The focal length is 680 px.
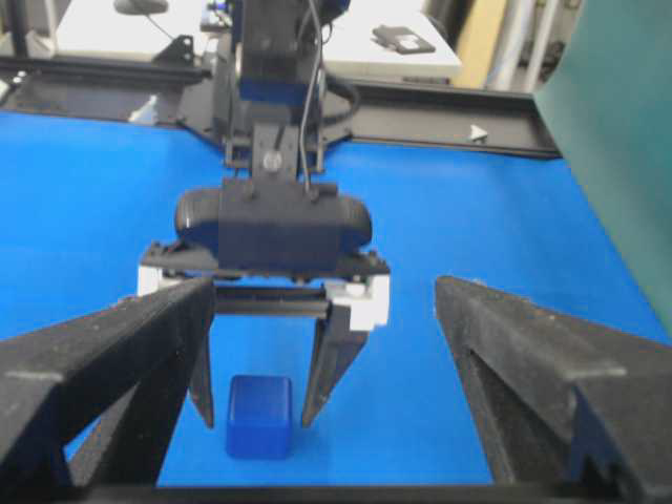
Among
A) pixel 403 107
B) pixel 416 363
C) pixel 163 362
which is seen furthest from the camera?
pixel 403 107

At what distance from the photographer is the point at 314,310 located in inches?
14.33

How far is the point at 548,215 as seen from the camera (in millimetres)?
725

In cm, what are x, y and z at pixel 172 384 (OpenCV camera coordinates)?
(-3.1, 2.4, 13.1)

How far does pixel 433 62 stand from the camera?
45.89 inches

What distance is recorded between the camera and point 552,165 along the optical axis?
81.1cm

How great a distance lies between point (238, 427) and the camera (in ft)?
1.360

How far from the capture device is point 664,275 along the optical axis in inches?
23.95

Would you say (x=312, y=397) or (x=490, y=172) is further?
(x=490, y=172)

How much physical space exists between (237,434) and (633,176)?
48.7cm

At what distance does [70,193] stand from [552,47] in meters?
2.610

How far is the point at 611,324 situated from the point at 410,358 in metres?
0.194

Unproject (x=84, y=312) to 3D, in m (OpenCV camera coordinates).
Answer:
(-0.191, 0.040, 0.525)

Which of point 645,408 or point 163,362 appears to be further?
point 163,362

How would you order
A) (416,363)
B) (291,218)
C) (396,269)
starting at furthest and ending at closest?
1. (396,269)
2. (416,363)
3. (291,218)

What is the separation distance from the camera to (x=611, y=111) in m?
0.751

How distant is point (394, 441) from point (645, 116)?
1.435ft

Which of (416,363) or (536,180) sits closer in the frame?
(416,363)

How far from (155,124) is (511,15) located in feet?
7.076

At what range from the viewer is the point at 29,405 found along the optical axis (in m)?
0.081

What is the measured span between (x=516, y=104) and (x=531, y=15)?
1.868 m

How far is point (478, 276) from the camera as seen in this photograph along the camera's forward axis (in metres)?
0.631

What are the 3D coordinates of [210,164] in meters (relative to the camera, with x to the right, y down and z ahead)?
(-0.129, -0.103, 0.725)
